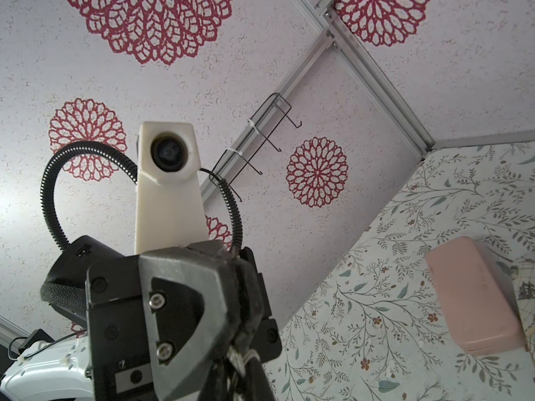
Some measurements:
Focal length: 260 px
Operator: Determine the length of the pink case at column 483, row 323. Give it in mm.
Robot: I'd put the pink case at column 483, row 323 at 160 mm.
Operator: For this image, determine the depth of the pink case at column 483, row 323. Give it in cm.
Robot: Estimated at 31.5 cm.
